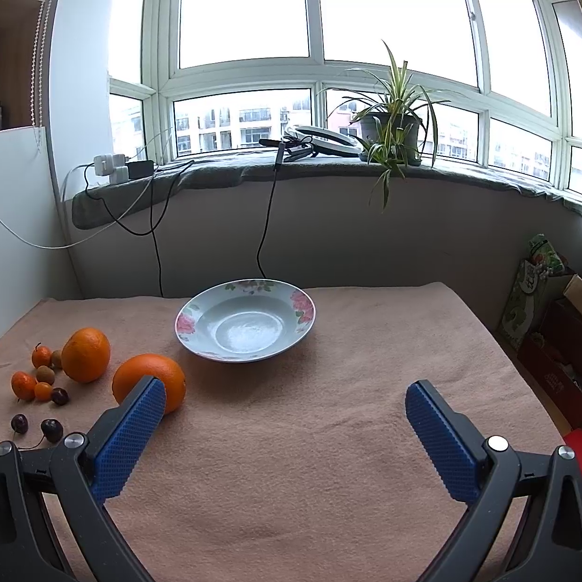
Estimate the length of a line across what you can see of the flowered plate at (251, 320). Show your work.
True size ≈ 17.5 cm
Endpoints: (176, 320), (314, 320)
Size in the image = 314 - 176 = 138 px
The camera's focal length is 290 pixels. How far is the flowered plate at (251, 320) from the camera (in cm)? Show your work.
Distance from the camera = focal length × true size / size in the image = 290 × 17.5 / 138 = 36.8 cm
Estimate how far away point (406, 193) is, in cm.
52.6
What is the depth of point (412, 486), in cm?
18.0
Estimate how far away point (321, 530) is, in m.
0.159
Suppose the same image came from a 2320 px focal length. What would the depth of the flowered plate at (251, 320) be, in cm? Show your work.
Distance from the camera = focal length × true size / size in the image = 2320 × 17.5 / 138 = 294.2 cm
